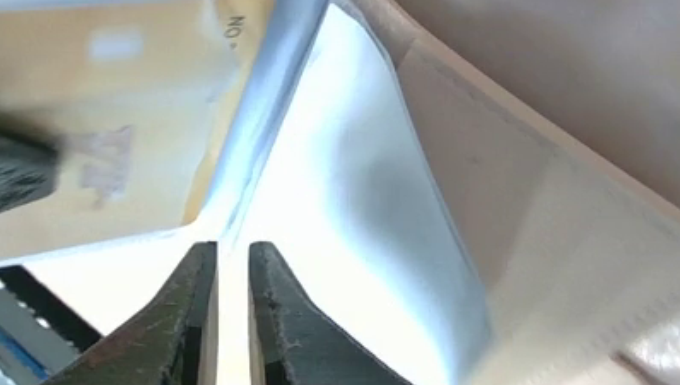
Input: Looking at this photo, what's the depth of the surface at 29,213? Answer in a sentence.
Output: The estimated depth of the surface at 29,213 from the camera is 14.9cm.
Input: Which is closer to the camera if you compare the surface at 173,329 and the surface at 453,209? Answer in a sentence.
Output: In the comparison between the surface at 173,329 and the surface at 453,209, the closer to the camera is the surface at 173,329.
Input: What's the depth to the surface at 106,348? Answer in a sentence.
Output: The camera is separated from the surface at 106,348 by 8.9cm.
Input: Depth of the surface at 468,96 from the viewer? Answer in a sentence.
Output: Measured from the camera, the surface at 468,96 is 12.4cm away.
